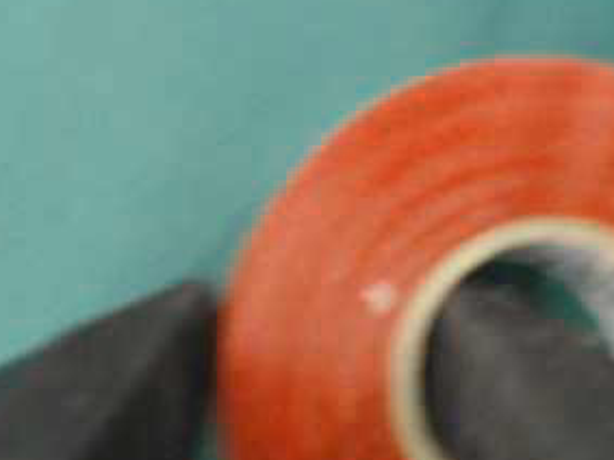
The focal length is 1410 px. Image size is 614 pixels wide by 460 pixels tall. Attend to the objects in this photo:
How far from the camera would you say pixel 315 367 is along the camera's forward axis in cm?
14.5

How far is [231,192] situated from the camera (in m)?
0.168

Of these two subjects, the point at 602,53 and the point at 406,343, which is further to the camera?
the point at 602,53

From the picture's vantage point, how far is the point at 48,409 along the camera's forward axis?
0.107m

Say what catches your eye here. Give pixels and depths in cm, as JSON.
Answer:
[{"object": "red roll", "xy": [322, 359], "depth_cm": 14.5}]

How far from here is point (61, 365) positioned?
118mm

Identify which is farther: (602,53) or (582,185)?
(602,53)

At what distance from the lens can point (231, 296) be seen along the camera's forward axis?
14.7 cm

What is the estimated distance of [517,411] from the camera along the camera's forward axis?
0.346ft

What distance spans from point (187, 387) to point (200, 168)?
1.46 inches

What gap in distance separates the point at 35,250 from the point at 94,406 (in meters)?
0.058

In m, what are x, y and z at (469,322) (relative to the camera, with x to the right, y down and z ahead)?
(0.015, 0.009, 0.132)

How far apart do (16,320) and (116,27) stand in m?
0.036

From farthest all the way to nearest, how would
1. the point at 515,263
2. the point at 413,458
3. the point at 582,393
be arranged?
the point at 515,263
the point at 413,458
the point at 582,393

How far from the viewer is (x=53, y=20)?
0.166m

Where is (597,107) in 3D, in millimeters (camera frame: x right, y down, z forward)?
(31, -13, 150)

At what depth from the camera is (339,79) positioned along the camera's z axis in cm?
17.1

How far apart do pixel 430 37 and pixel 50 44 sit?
46 mm
